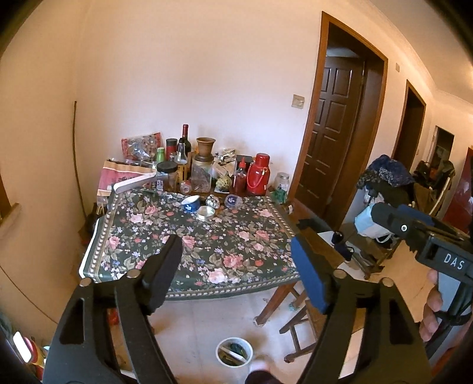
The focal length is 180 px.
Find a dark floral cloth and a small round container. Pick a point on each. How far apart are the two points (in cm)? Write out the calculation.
Dark floral cloth: pixel (237, 252), depth ~ 54.6 cm
Small round container: pixel (206, 212), depth ~ 69.5 cm
Gap across the image ~ 16.2 cm
Depth gap = 69.5 - 54.6 = 14.9 cm
Distance = sqrt(gap across the image**2 + depth gap**2) = sqrt(16.2**2 + 14.9**2) = 22.0 cm
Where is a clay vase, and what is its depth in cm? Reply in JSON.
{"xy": [204, 143], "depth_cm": 75.1}
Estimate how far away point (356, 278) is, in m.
1.267
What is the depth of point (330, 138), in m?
1.801
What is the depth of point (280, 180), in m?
1.235
